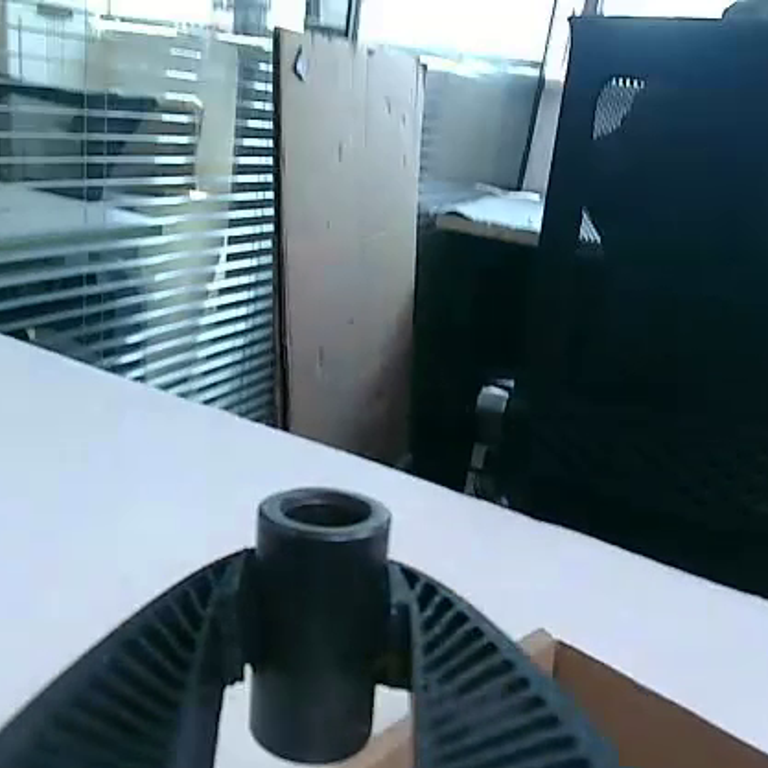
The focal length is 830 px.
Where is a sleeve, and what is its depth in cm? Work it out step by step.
Position in the image: (321, 555)
Edges: (256, 621), (387, 630)
Size in the image = sqrt((387 - 256)^2 + (630 - 621)^2) = 131 px
True size ≈ 1.9 cm
Depth = focal length * true size / size in the image = 830 * 1.9 / 131 = 12.0 cm
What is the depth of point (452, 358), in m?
1.492
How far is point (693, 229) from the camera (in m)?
0.658
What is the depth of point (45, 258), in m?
0.867
